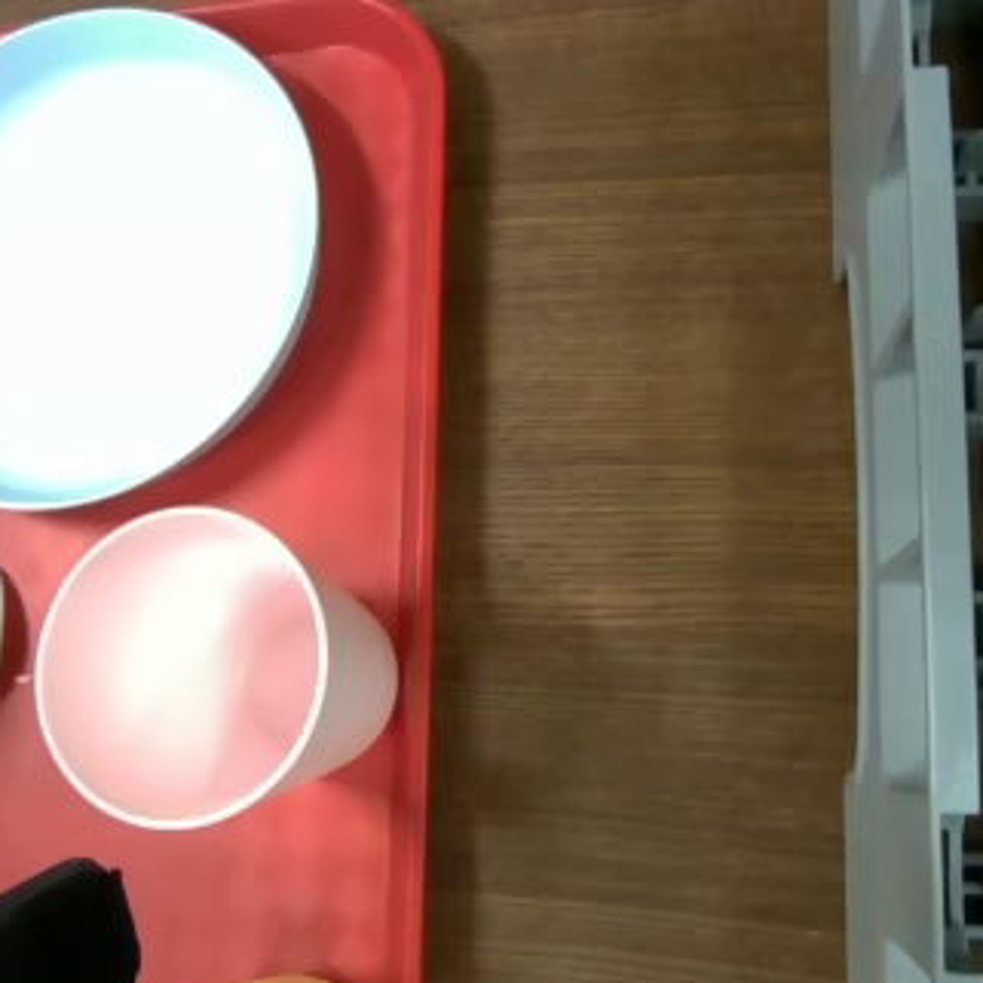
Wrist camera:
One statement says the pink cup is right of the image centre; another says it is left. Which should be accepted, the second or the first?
the second
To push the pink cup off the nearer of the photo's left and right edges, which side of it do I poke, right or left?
right
